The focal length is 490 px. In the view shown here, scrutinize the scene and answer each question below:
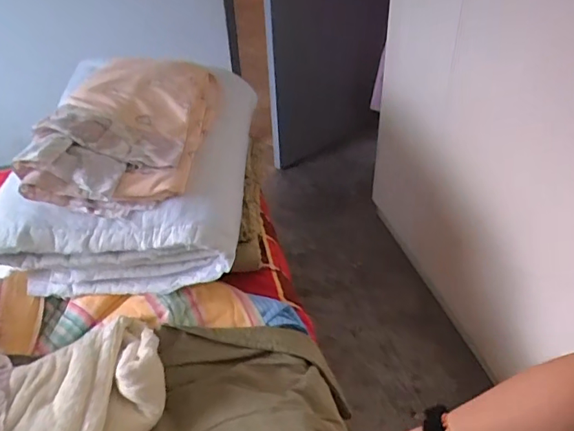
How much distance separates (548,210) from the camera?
0.871 m

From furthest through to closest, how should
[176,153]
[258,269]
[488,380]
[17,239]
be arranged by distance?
[488,380] → [258,269] → [176,153] → [17,239]

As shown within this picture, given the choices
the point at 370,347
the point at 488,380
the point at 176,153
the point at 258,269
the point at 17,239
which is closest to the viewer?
the point at 17,239

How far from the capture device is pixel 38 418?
2.539 feet

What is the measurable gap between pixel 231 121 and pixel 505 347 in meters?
0.921

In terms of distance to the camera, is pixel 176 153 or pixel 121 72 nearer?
pixel 176 153

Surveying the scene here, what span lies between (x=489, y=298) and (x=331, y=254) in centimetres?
72.3

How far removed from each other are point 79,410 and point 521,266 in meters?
0.868

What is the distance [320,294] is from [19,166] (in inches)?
40.28

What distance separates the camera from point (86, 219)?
0.948 metres

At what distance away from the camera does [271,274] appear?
3.810ft

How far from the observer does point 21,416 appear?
775mm

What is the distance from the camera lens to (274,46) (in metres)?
1.683

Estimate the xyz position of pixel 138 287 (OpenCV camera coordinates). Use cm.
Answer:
(-31.4, 15.2, 103.2)

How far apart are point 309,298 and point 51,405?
963mm

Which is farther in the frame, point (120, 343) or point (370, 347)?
point (370, 347)

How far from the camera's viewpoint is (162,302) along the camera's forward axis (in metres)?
1.008

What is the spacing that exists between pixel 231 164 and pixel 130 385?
600 mm

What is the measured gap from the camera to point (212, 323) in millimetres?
1006

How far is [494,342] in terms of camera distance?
4.188 feet

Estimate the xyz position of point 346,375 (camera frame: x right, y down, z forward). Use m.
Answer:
(0.169, 0.454, 1.389)

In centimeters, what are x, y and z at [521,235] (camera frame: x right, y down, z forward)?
(45.4, 3.8, 94.1)

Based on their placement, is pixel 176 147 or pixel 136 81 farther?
pixel 136 81
